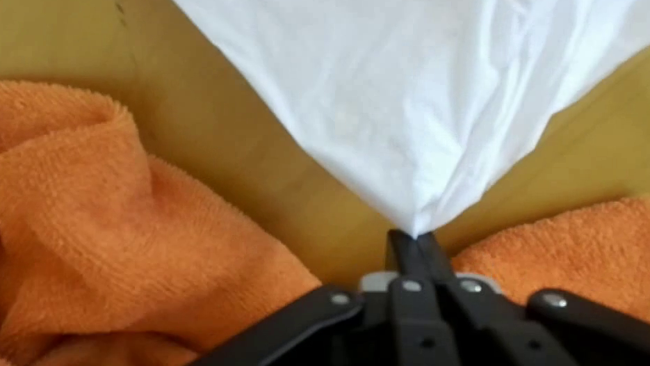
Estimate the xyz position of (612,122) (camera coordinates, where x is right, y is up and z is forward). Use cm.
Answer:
(12.0, 2.5, 21.8)

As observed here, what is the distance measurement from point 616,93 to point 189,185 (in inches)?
6.87

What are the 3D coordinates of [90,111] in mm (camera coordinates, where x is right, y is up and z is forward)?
(-76, 23, 166)

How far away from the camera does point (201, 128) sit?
0.636 ft

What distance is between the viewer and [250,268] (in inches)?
7.23

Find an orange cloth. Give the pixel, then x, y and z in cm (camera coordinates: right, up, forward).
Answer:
(70, 236), at (-7.5, -1.6, 14.8)

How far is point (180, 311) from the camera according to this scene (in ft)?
0.568

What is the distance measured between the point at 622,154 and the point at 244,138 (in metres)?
0.162

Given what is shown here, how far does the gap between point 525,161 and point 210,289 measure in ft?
0.461

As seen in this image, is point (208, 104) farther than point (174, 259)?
Yes

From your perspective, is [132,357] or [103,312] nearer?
[103,312]

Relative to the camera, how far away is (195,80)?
186mm

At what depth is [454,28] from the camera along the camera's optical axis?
6.63 inches

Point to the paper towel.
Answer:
[354, 75]

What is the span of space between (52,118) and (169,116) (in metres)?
0.039

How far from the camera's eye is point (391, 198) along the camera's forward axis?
0.528 feet

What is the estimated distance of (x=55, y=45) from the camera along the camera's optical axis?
0.574ft

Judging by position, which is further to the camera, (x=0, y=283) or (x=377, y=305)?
(x=0, y=283)

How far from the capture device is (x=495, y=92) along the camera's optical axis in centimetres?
16.8
